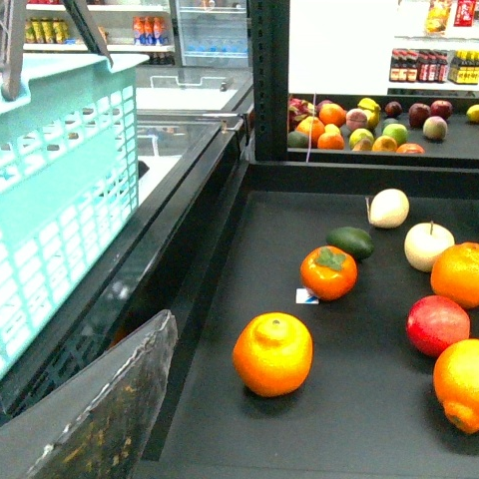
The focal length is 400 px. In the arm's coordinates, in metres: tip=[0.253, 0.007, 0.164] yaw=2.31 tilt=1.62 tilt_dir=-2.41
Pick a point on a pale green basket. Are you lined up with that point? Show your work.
Pale green basket: at (48, 181)
Where the gripper would land if lowered vertically: below the image
Error right in the image ≈ -0.207 m
Error up in the image ≈ 0.226 m
Image right, in the arm's axes = (cos(yaw), sin(yaw)) = (cos(2.31), sin(2.31)) = (-0.674, 0.739)
Image up, in the arm's axes = (-sin(yaw), cos(yaw)) = (-0.739, -0.674)
Move = error right × image right + error up × image up = -0.207 × (-0.674, 0.739) + 0.226 × (-0.739, -0.674) = (-0.027, -0.305) m
Target = tip + move = (0.253, 0.007) + (-0.027, -0.305) = (0.226, -0.298) m
Distance to move = √((-0.027)² + (-0.305)²) = 0.306 m
Lined up (within 0.02 m)? 0.306 ≥ 0.02, so no
